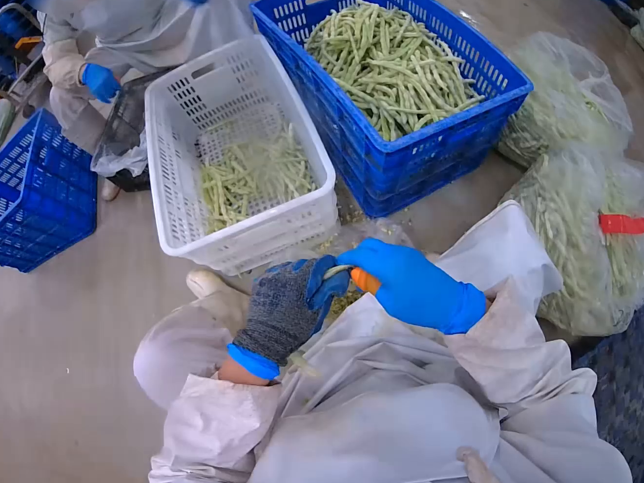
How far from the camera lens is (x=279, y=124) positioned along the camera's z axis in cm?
102.1

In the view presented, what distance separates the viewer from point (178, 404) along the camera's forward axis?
0.871 ft

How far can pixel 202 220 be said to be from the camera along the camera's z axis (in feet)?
2.88

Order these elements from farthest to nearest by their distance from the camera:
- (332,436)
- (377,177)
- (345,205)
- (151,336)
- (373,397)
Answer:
1. (345,205)
2. (377,177)
3. (151,336)
4. (373,397)
5. (332,436)

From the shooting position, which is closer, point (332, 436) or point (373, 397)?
point (332, 436)

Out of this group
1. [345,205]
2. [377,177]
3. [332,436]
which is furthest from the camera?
[345,205]

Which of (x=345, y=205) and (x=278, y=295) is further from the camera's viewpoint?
(x=345, y=205)

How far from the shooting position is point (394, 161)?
1.863ft

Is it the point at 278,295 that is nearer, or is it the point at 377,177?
the point at 278,295

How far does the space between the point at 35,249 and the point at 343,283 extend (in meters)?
1.34

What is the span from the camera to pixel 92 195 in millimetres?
1055

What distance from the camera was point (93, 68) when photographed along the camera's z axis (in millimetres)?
584

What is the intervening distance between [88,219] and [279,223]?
0.94m

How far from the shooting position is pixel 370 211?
0.86 meters

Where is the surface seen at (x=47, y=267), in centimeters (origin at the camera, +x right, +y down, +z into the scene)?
(-126.0, 10.4, 95.6)

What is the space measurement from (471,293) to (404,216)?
2.111ft

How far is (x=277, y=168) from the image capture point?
2.996 feet

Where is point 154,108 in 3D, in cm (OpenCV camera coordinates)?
(-49.0, -40.8, 73.9)

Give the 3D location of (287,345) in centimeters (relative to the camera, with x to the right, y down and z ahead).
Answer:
(-3.3, 10.6, 29.2)

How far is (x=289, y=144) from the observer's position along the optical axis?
0.90 m

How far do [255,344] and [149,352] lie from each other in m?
0.26

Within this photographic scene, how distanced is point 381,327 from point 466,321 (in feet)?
0.93

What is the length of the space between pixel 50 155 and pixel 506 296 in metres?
1.47
